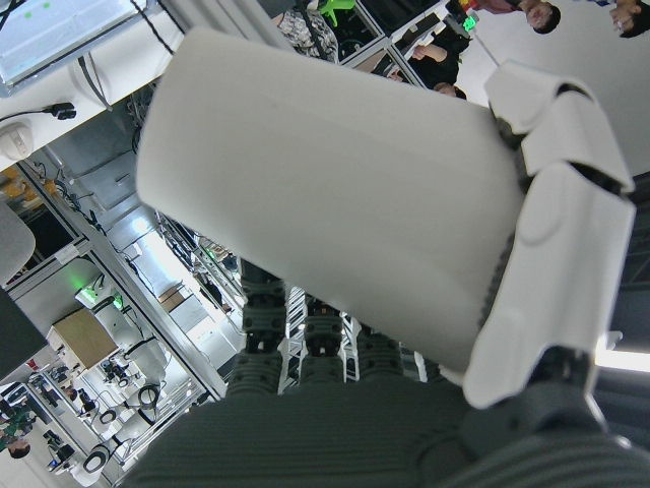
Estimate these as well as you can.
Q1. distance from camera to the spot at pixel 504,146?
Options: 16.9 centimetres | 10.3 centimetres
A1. 10.3 centimetres

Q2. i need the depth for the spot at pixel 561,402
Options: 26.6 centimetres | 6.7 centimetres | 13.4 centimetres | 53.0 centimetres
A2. 6.7 centimetres

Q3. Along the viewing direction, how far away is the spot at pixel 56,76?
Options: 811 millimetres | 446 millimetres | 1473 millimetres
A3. 811 millimetres

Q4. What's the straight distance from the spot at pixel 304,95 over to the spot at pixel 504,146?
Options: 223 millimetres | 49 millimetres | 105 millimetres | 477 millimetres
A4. 49 millimetres

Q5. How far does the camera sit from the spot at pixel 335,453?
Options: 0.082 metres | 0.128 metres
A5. 0.082 metres

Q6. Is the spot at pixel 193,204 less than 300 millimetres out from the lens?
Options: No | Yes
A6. Yes

